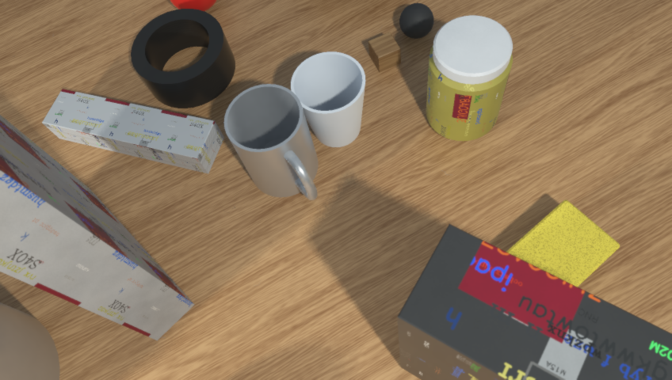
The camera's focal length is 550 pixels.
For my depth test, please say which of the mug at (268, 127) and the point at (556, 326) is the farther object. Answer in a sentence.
The mug at (268, 127) is more distant.

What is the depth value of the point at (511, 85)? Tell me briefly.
About 60.6 centimetres.

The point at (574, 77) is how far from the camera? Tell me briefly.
Roughly 60.1 centimetres.

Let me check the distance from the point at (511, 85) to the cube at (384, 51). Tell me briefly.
Around 14.6 centimetres, point to point.

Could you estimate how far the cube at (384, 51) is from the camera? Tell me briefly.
Around 61.1 centimetres.

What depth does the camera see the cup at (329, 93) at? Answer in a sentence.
Its depth is about 59.3 centimetres.

